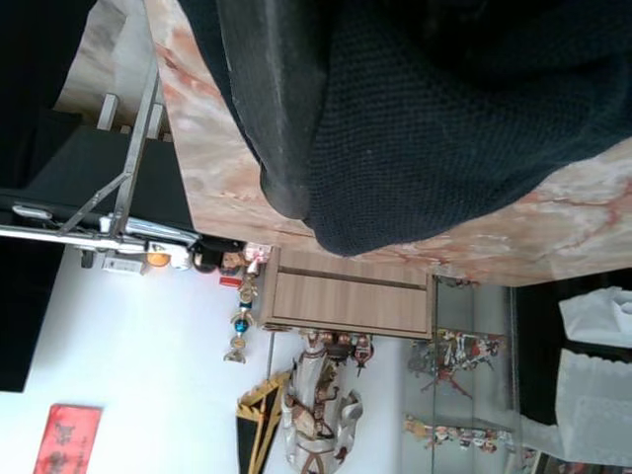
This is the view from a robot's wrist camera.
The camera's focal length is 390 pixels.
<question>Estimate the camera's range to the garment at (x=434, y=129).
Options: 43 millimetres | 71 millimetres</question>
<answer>71 millimetres</answer>
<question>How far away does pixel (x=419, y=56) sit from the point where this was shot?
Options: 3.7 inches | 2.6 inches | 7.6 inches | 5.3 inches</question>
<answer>2.6 inches</answer>
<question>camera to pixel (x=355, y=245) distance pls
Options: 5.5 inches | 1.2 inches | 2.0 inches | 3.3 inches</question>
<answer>3.3 inches</answer>
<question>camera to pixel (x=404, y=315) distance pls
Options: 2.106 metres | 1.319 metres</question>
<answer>1.319 metres</answer>
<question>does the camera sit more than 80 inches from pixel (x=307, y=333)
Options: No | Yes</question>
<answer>No</answer>
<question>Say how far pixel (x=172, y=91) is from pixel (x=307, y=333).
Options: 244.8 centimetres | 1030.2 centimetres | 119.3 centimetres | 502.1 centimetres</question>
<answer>119.3 centimetres</answer>
